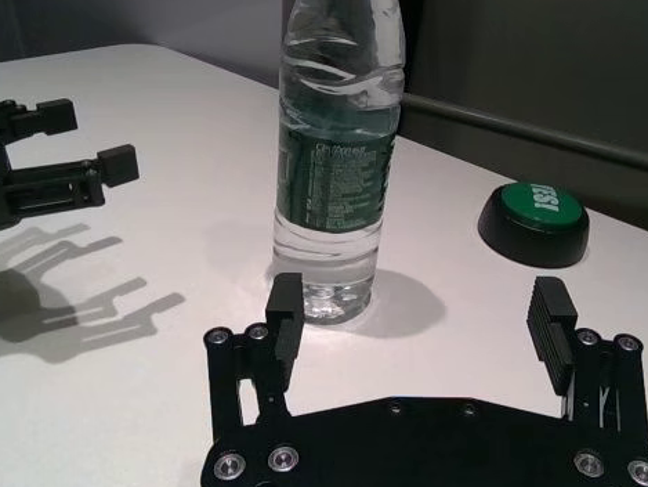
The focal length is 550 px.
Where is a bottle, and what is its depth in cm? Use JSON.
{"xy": [343, 40], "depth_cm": 23.6}
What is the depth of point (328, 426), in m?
0.11
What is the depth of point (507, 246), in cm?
39.5
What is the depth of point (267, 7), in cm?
62.5
